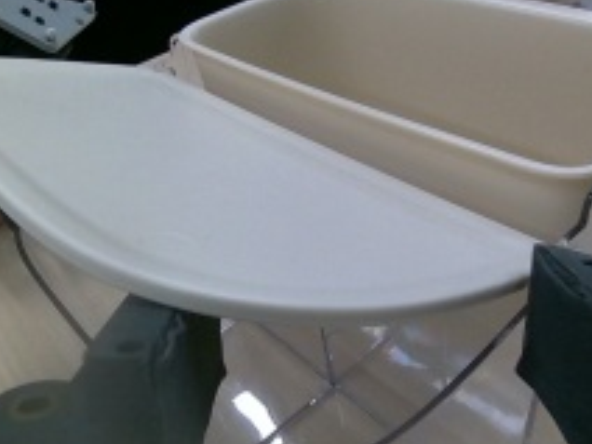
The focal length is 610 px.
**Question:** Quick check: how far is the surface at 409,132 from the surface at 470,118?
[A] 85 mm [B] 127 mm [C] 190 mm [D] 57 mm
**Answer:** [A]

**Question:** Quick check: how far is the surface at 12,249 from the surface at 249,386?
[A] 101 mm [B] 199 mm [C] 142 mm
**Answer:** [B]

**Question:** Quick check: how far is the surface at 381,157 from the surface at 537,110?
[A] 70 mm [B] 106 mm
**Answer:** [A]

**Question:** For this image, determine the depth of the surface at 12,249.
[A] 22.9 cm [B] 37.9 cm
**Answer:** [B]

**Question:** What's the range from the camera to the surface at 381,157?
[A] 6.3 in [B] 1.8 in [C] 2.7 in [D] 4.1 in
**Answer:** [A]

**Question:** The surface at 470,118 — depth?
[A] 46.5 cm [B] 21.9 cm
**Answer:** [B]

